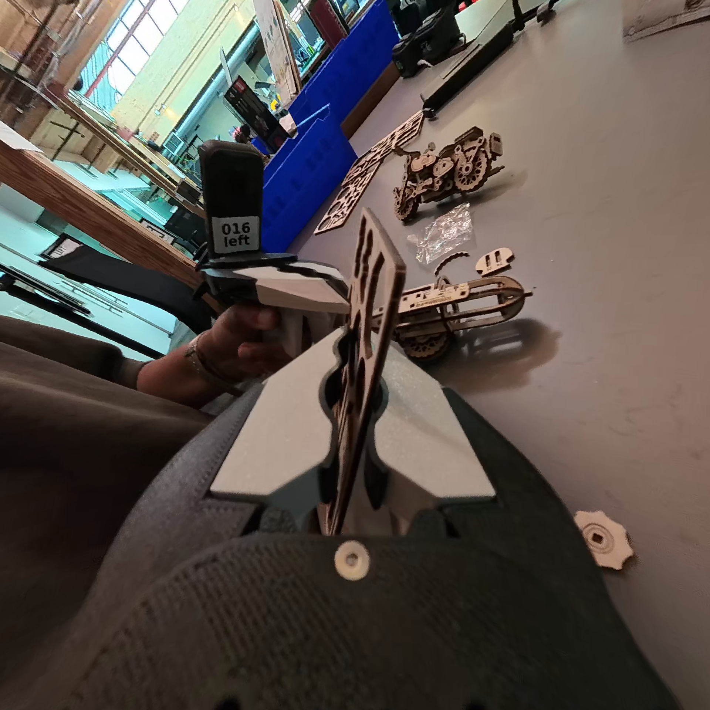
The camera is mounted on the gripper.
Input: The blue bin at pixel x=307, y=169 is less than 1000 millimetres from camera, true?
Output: Yes.
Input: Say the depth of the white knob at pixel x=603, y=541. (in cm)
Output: 11.9 centimetres.
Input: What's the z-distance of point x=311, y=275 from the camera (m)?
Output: 0.209 metres.
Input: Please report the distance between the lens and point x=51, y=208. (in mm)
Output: 1452 millimetres.
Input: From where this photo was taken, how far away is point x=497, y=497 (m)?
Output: 0.064 metres.
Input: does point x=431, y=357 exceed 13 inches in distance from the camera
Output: No.
